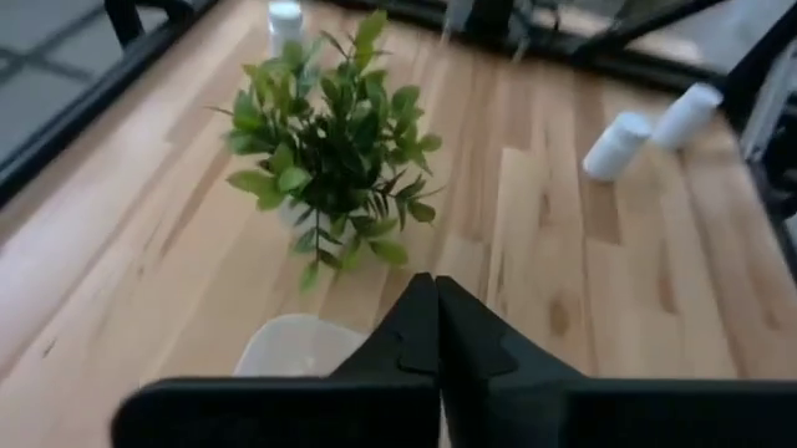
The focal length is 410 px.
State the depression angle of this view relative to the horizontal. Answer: 54 deg.
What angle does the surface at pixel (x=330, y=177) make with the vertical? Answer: 38 deg.
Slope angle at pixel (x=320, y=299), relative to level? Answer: 0 deg.
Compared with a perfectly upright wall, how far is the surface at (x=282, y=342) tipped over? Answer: 14 deg.
